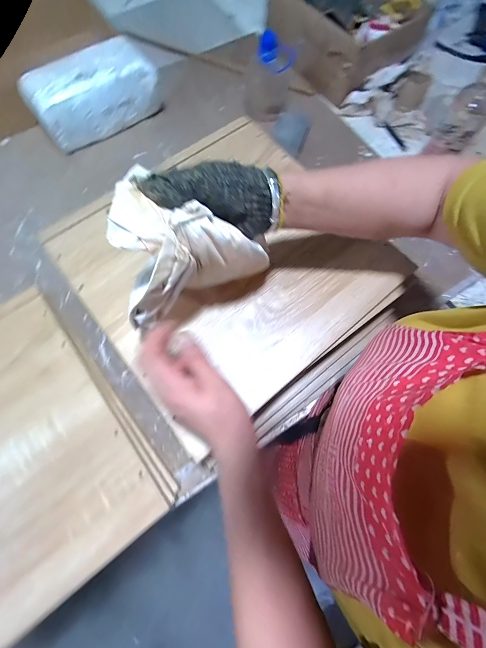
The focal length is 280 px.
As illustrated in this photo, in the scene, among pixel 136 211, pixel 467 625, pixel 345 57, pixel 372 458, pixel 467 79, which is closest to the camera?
pixel 467 625

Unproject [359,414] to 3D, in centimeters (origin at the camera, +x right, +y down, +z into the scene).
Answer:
(8.9, 6.9, 21.2)

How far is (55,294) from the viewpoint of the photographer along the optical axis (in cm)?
49.7

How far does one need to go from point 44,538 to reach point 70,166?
2.181 ft

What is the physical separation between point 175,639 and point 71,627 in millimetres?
387

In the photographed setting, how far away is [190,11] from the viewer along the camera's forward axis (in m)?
0.824

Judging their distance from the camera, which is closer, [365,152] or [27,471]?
[27,471]

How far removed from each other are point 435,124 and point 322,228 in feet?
1.902

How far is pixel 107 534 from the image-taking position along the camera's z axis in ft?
1.120

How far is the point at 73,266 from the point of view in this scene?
388 mm

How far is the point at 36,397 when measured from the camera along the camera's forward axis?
15.54 inches

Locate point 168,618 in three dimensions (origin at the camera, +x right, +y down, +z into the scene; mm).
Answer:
(-292, 1161, 1092)

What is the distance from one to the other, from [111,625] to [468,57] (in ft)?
7.018

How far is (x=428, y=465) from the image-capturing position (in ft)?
0.601

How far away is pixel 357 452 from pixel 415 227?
245 mm

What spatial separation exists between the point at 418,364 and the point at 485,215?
0.138 metres

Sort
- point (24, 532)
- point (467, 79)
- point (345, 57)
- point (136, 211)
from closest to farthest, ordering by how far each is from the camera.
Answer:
point (136, 211) → point (24, 532) → point (345, 57) → point (467, 79)

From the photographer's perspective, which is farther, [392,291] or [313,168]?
[313,168]

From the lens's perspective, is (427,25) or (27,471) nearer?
(27,471)

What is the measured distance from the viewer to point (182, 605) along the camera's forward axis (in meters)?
1.112

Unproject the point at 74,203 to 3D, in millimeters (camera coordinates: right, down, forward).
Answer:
(-348, -249, 573)

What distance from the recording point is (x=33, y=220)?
0.536 meters

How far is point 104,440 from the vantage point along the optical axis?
1.240 feet
